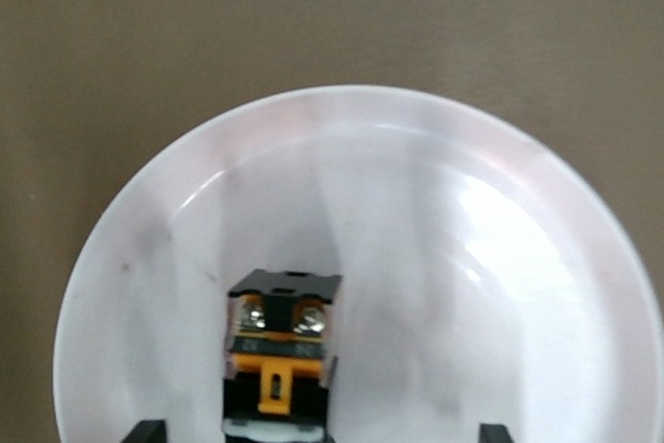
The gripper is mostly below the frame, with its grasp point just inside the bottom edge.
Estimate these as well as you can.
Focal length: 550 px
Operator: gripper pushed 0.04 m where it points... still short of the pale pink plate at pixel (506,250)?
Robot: no
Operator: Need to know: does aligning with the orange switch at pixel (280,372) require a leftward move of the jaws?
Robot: yes
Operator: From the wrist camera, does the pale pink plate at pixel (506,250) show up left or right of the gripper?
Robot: Pretty sure it's right.
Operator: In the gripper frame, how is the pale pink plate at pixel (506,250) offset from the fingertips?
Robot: The gripper should go 0.056 m right, 0.054 m up and 0.017 m forward.
